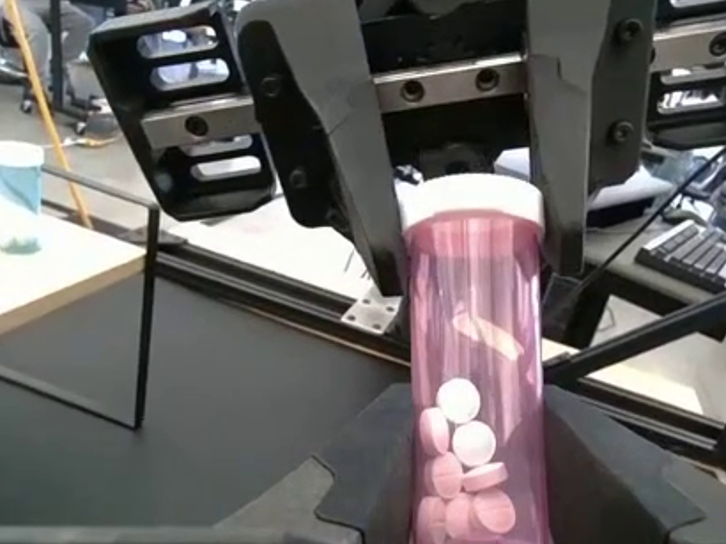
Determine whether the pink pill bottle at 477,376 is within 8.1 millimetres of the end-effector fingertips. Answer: no
